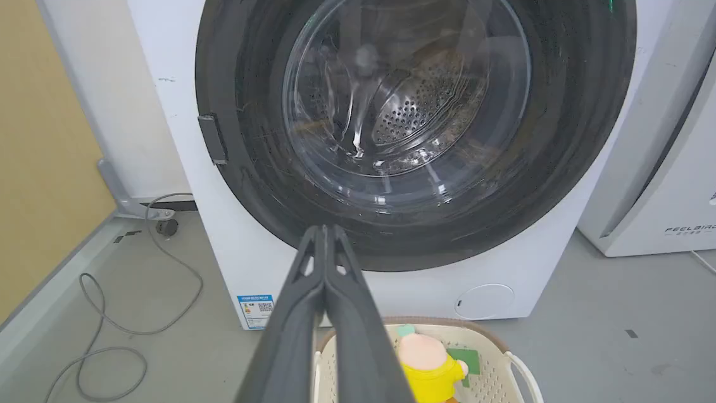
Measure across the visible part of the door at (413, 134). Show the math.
Real size ≈ 48.7 cm
Edge pixels: (202, 134), (609, 134)
Size in the image = 609 − 202 = 407 px
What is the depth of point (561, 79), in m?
0.331
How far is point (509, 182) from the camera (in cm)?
40.8
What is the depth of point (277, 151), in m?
0.415
